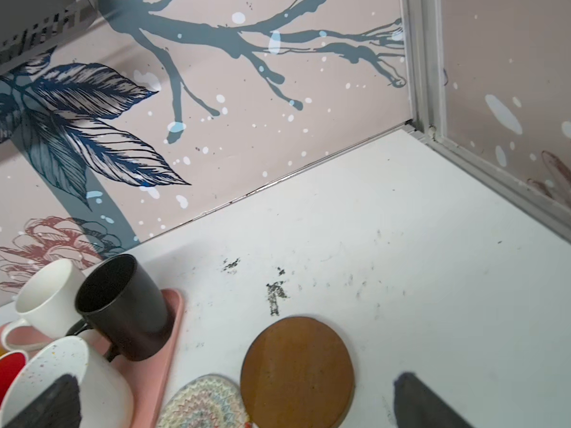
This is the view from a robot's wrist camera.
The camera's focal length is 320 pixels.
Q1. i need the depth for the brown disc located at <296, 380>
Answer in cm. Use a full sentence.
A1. The camera is separated from the brown disc located at <296, 380> by 31.0 centimetres.

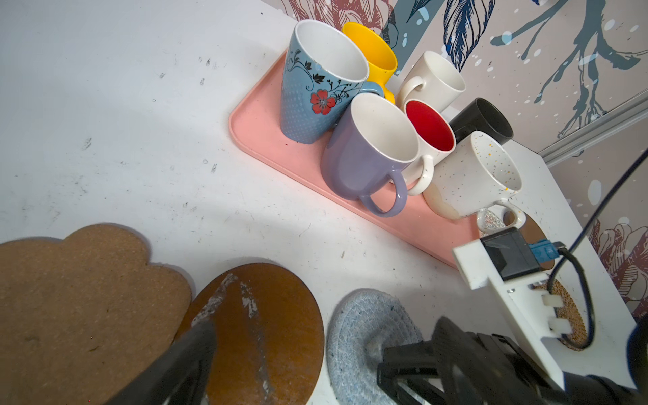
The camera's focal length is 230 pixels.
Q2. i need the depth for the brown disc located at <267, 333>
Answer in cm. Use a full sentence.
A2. The camera is separated from the brown disc located at <267, 333> by 17.7 centimetres.

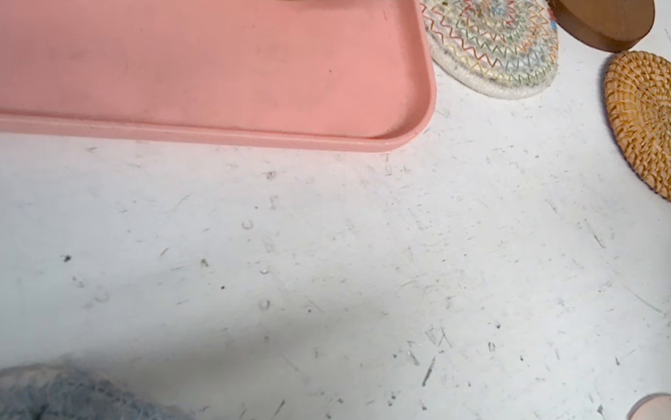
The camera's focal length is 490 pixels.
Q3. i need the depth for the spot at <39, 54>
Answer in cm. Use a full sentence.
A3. The camera is separated from the spot at <39, 54> by 19.4 centimetres.

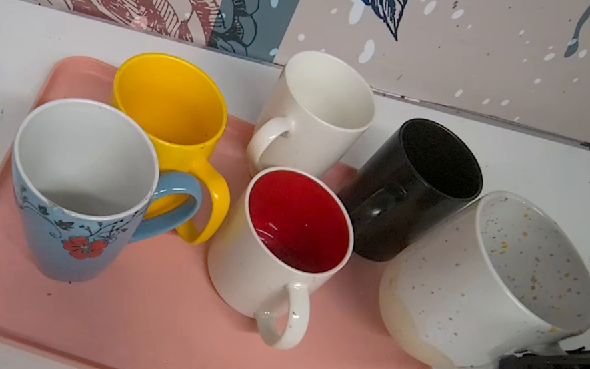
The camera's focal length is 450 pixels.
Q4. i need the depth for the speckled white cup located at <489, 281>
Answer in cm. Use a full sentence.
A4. The camera is separated from the speckled white cup located at <489, 281> by 29.1 centimetres.

